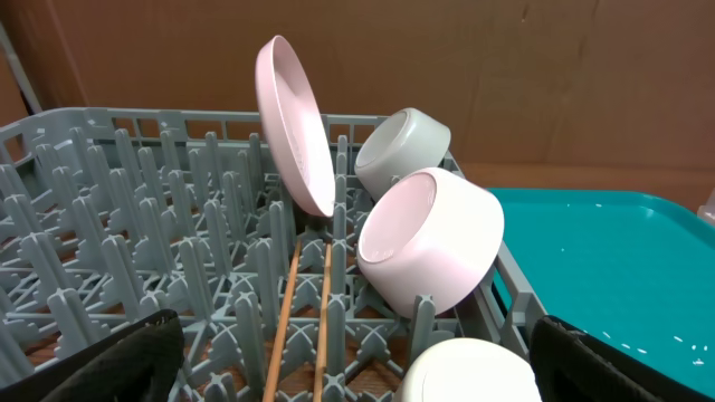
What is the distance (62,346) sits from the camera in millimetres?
222

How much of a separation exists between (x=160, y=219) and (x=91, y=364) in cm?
28.2

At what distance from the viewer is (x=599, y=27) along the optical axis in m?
0.510

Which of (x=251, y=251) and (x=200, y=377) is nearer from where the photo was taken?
(x=200, y=377)

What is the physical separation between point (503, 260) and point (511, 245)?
193mm

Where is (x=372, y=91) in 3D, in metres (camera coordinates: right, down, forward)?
(0.021, -0.172, 0.562)

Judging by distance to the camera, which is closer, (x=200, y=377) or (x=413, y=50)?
(x=200, y=377)

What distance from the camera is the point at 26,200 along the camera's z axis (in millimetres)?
361

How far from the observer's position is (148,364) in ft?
0.263

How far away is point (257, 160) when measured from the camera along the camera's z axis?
0.456 m

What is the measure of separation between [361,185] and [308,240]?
0.105 metres

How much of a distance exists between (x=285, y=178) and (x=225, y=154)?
225 mm

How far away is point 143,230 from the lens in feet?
1.212

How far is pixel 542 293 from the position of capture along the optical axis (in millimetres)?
342

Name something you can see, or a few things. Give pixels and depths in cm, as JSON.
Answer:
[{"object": "cup", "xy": [464, 374], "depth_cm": 15.9}]

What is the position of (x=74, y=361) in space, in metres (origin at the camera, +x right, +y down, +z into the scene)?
(-0.051, 0.029, 0.065)

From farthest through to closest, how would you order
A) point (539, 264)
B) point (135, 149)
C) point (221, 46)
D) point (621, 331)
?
1. point (221, 46)
2. point (135, 149)
3. point (539, 264)
4. point (621, 331)

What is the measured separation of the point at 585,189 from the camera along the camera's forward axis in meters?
0.544
